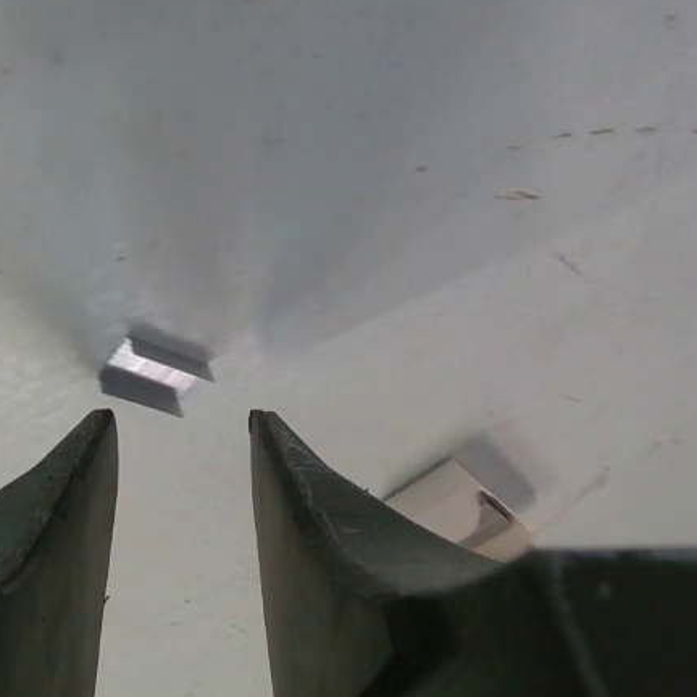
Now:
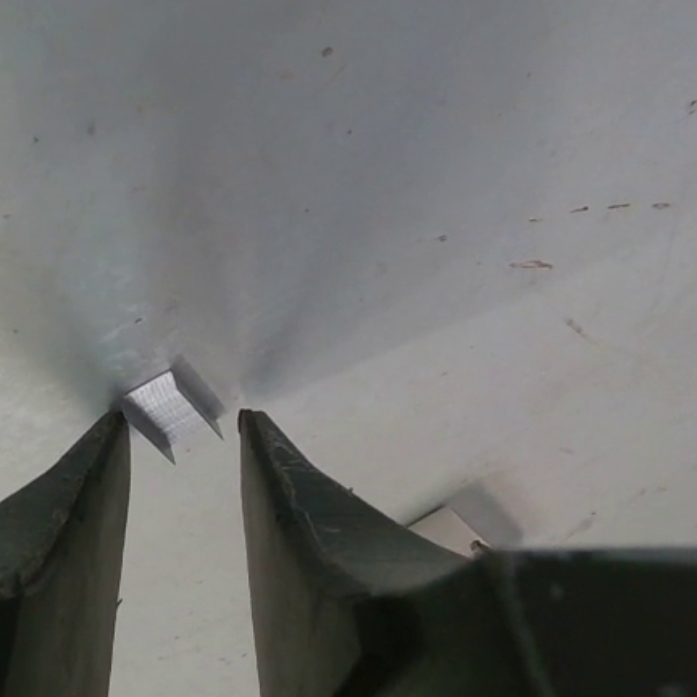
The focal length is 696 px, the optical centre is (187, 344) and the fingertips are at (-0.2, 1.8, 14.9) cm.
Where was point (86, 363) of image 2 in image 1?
[72, 307]
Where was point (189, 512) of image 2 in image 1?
[191, 465]
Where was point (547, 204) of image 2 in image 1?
[527, 129]
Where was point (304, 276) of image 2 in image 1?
[284, 211]
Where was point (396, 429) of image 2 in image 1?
[392, 376]
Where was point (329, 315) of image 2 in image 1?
[314, 252]
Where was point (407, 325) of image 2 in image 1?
[394, 262]
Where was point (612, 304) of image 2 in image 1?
[605, 238]
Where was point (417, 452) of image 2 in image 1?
[416, 401]
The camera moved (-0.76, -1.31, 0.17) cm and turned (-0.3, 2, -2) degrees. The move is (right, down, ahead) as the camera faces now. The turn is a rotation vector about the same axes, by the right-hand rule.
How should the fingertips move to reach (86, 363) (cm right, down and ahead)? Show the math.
In image 1: (72, 307)
Lens distortion: small
With the camera's turn undone = (72, 307) rotated by (0.3, -2, 2) degrees = (48, 299)
Parallax in y = 299 − 363 = -64 px
Pixels from centre = 299 − 344 = -45 px
Depth = (focal length × move down − pixels from centre × move ahead) ÷ parallax = (696 × (-1.31) − (-45) × 0.17) ÷ (-64) = (-911.76 − (-7.65)) ÷ (-64) = -904.11 ÷ (-64) = 14.1 cm
Right of the camera = (x − centre x) × depth ÷ focal length = (86 − 187) × 14.1 ÷ 696 = -2.0 cm
Down from the camera = (y − centre y) × depth ÷ focal length = (363 − 344) × 14.1 ÷ 696 = 0.4 cm
Offset = (right, down, depth) − fingertips = (-2.0, 0.4, 14.1) − (-0.2, 1.8, 14.9) = (-1.8, -1.4, -0.8) cm
Would the fingertips close on that exact spot? maybe
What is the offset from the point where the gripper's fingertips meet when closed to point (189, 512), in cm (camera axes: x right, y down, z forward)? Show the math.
In image 1: (191, 465)
Lens distortion: small
With the camera's turn undone = (191, 465) rotated by (0.3, -2, 2) degrees = (163, 461)
Parallax in y = 461 − 512 = -51 px
Pixels from centre = 461 − 344 = 117 px
Depth = (focal length × move down − pixels from centre × move ahead) ÷ parallax = (696 × (-1.31) − 117 × 0.17) ÷ (-51) = (-911.76 − 19.89) ÷ (-51) = -931.65 ÷ (-51) = 18.3 cm
Right of the camera = (x − centre x) × depth ÷ focal length = (189 − 187) × 18.3 ÷ 696 = 0.1 cm
Down from the camera = (y − centre y) × depth ÷ focal length = (512 − 344) × 18.3 ÷ 696 = 4.4 cm
Offset = (right, down, depth) − fingertips = (0.1, 4.4, 18.3) − (-0.2, 1.8, 14.9) = (0.3, 2.6, 3.4) cm
Would the fingertips close on that exact spot? no
